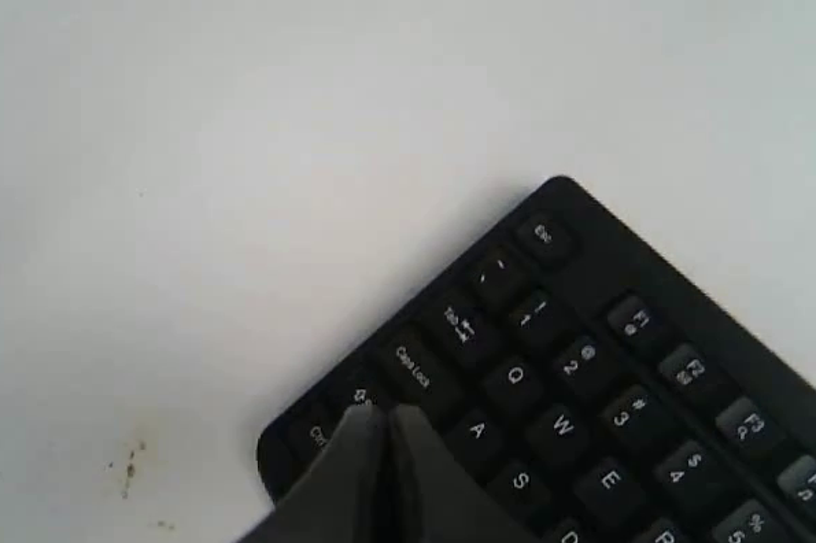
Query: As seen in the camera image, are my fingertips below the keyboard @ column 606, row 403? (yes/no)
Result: yes
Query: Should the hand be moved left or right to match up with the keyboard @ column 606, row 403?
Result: right
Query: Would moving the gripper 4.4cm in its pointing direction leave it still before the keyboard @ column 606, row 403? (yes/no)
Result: yes
